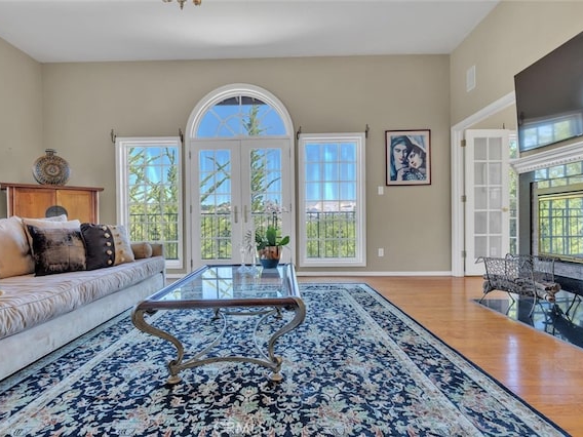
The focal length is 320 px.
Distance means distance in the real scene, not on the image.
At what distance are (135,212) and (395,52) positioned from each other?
435 cm

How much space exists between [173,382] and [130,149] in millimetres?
3935

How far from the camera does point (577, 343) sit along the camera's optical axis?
218cm

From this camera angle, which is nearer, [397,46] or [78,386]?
[78,386]

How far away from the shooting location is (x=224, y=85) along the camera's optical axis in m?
4.51

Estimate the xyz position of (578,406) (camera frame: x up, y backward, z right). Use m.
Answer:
(-0.85, -1.47, 1.29)

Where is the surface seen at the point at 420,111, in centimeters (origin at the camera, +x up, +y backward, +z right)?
(151, -456, 181)

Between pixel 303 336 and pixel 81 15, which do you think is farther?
pixel 81 15

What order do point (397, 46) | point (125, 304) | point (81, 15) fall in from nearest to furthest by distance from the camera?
1. point (125, 304)
2. point (81, 15)
3. point (397, 46)

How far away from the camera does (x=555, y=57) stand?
2655 mm

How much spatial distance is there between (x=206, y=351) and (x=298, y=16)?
355cm

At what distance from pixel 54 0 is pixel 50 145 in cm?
203

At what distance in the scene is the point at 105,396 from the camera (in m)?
1.51

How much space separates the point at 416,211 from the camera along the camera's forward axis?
15.1 ft

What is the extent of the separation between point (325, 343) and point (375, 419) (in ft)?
2.58

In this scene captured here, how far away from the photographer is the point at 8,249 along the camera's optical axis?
7.44ft

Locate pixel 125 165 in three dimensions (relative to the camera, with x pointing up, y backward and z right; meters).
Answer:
(0.77, -4.60, -2.42)

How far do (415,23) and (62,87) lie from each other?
481cm

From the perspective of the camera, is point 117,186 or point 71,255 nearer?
point 71,255

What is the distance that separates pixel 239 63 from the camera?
14.8ft

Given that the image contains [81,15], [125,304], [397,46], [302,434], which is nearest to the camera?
[302,434]

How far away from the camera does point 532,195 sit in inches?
131

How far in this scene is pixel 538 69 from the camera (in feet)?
9.31
